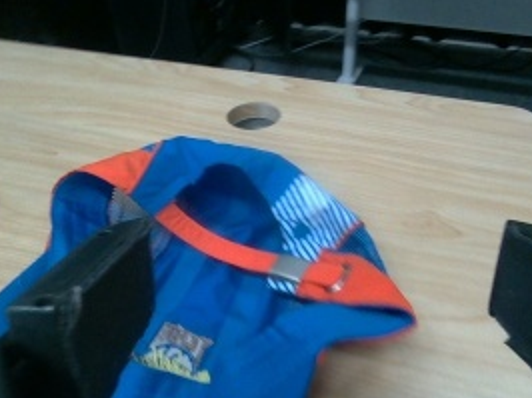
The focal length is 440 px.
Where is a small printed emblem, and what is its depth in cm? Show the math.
Location: (175, 353)
Endpoints: (170, 373), (184, 329)
Size in pixels = sqrt((184 - 170)^2 + (373 - 329)^2) = 46 px
True size ≈ 2.3 cm
Distance = focal length * true size / size in pixels = 440 * 2.3 / 46 = 22.0 cm
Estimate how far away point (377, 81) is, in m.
1.72
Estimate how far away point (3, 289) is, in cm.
24.7
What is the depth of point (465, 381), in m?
0.22
